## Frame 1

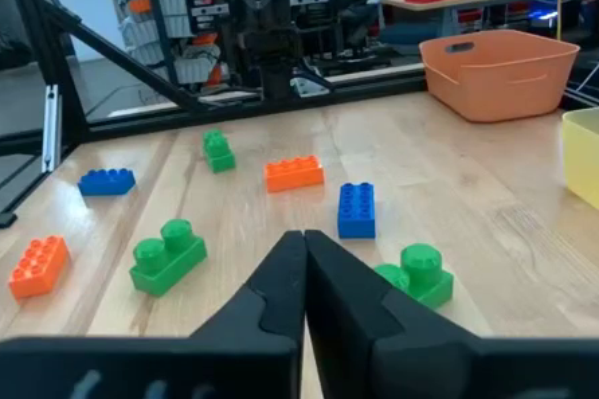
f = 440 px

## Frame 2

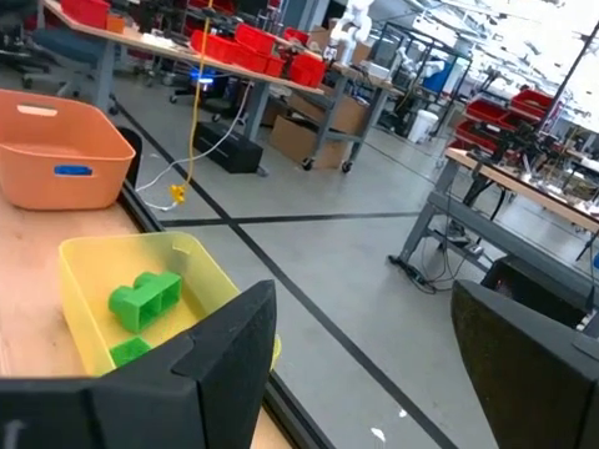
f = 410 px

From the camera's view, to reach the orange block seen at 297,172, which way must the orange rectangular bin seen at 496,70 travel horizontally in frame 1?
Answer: left
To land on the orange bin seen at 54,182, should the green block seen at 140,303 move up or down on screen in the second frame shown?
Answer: up
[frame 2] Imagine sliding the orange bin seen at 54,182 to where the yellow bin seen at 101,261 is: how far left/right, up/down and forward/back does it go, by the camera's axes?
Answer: 3.9 in right; 3.2 in down; 3.2 in back
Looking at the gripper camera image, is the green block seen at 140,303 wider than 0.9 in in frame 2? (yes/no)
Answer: yes
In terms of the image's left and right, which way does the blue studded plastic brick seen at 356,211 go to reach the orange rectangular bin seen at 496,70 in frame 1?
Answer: right
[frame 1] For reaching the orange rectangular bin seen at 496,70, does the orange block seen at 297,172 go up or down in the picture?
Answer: up
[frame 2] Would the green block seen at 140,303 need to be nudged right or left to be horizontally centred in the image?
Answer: right
